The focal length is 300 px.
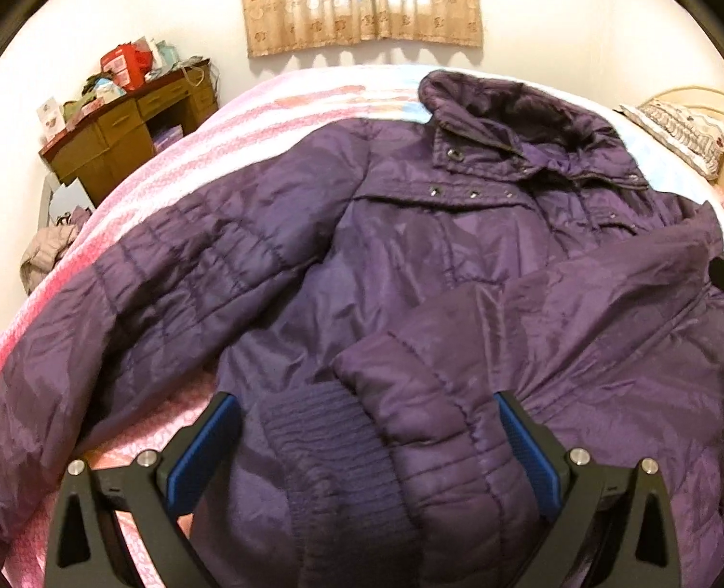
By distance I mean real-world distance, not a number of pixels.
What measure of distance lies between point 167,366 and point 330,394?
3.14 inches

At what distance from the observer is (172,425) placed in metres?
0.112

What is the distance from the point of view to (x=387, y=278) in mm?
125

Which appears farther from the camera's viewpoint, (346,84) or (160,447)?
(346,84)

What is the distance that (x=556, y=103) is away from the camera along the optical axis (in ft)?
0.762

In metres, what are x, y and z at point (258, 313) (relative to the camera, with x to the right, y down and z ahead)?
(-0.047, 0.009, 0.128)

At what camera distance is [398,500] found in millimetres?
73

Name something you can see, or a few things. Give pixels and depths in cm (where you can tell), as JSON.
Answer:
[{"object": "curtain", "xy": [364, 16]}, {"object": "large purple padded jacket", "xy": [417, 251], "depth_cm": 13.9}, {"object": "patterned pillow", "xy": [682, 131]}, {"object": "cluttered wooden desk", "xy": [127, 126]}]

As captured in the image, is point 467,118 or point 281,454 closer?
point 281,454

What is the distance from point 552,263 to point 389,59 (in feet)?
6.485

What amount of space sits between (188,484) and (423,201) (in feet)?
0.582

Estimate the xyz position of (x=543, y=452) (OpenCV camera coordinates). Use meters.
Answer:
(0.052, 0.044, 0.063)

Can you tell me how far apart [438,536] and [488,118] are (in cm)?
36.8

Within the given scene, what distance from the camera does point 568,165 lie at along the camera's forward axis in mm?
229

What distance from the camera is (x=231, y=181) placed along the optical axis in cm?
19.0

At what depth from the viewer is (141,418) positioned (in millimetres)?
110

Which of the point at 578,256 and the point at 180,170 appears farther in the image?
the point at 180,170

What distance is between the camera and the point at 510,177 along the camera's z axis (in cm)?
19.3
